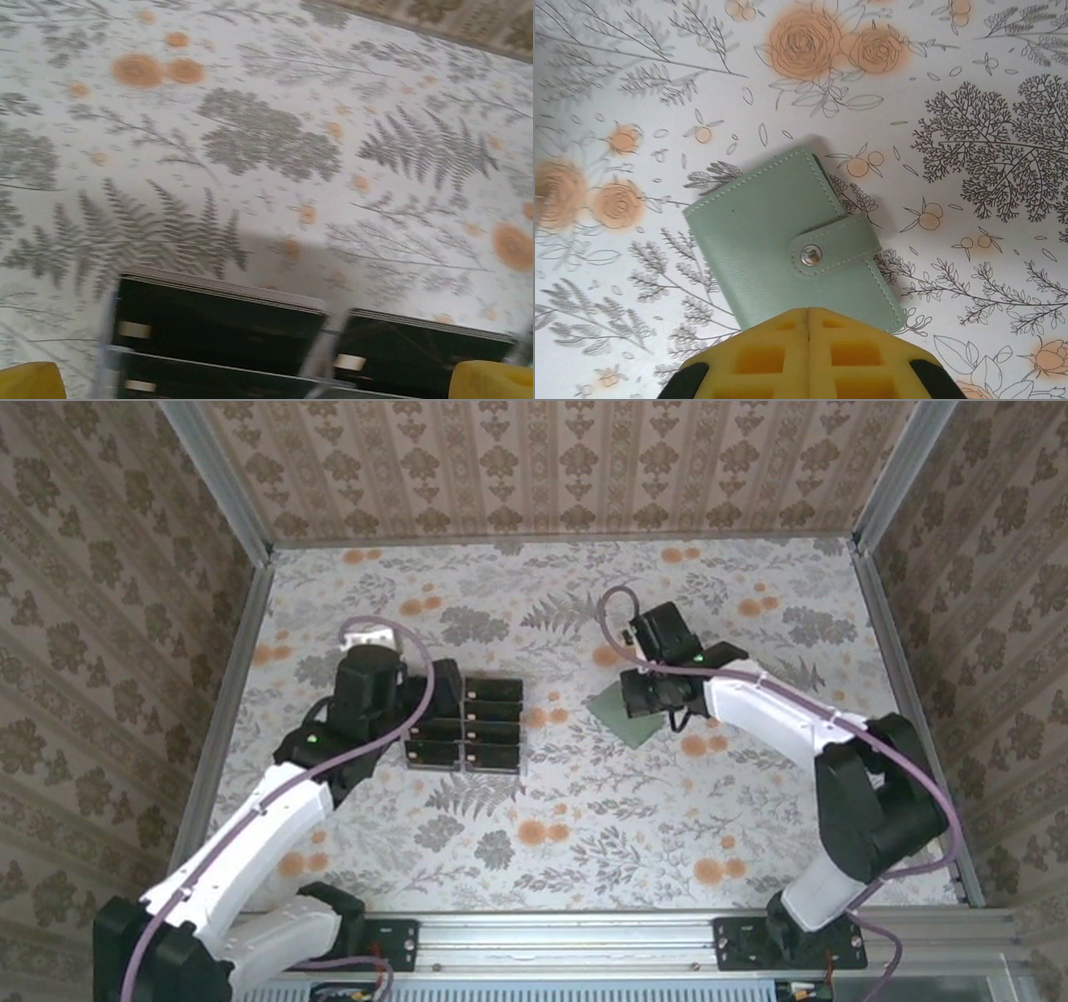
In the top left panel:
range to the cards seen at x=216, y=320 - 17.7 cm
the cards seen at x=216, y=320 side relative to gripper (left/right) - left
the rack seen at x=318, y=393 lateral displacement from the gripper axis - 2.2 cm to the right
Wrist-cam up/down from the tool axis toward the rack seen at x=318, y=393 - down
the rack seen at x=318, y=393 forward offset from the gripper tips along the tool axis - 6.8 cm
